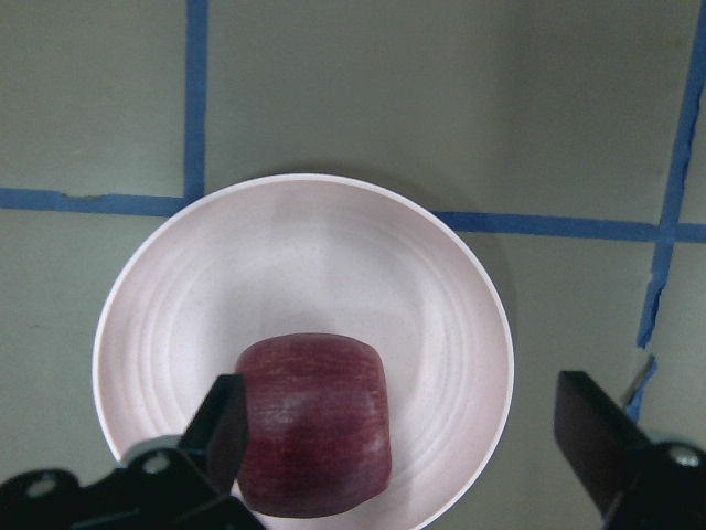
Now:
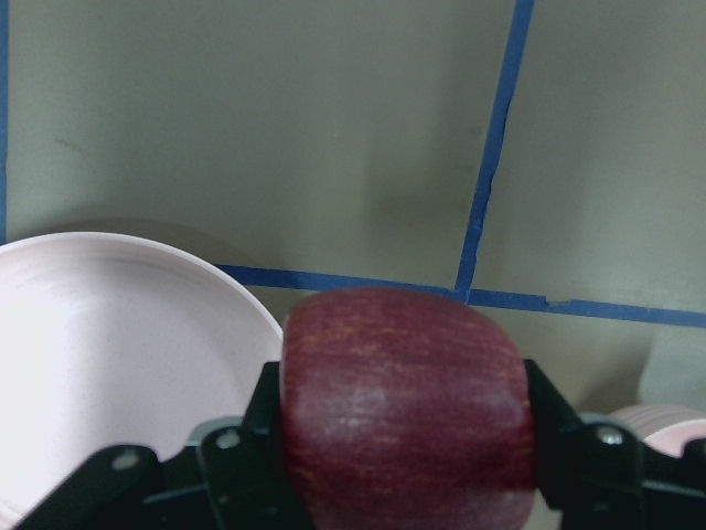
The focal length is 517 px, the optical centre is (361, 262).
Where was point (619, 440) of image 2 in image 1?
on the gripper
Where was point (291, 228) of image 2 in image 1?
[480, 165]
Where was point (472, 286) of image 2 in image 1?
[680, 220]
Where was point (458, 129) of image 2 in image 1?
[661, 40]
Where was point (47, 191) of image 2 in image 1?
[239, 144]
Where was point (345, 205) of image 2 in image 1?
[537, 137]
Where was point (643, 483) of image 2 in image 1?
on the gripper
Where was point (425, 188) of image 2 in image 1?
[625, 110]
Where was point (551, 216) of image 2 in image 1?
out of view
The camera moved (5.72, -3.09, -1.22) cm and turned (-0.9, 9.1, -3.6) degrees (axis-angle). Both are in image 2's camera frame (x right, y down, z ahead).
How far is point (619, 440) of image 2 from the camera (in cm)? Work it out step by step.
In image 1: it moves with the camera, so can't triangulate
Depth ~ 10.5 cm
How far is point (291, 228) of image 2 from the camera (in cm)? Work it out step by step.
In image 1: (480, 165)
Lens distortion: small
Corrected for the turn = (480, 165) rotated by (0.9, -9.1, 3.6) degrees = (402, 164)
Parallax in x = 402 - 291 = 111 px
Pixels from centre = 402 - 361 = 41 px
Depth = (focal length * move right - pixels from centre * move ahead) / parallax = (517 * 5.72 - 41 * (-1.22)) / 111 = (2957.24 - (-50.02)) / 111 = 3007.26 / 111 = 27.1 cm
